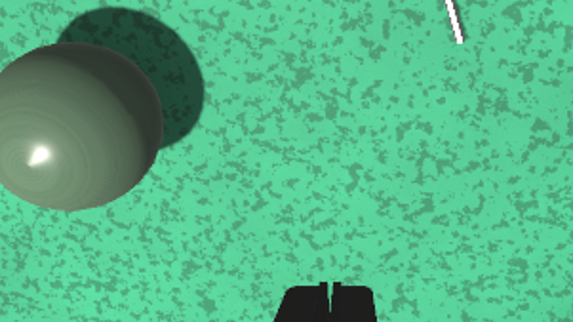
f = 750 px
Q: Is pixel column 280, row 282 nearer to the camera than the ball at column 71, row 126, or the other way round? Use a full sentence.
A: Of pixel column 280, row 282 and the ball at column 71, row 126, the one nearer the lens is the ball at column 71, row 126.
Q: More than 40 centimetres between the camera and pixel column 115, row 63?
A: No.
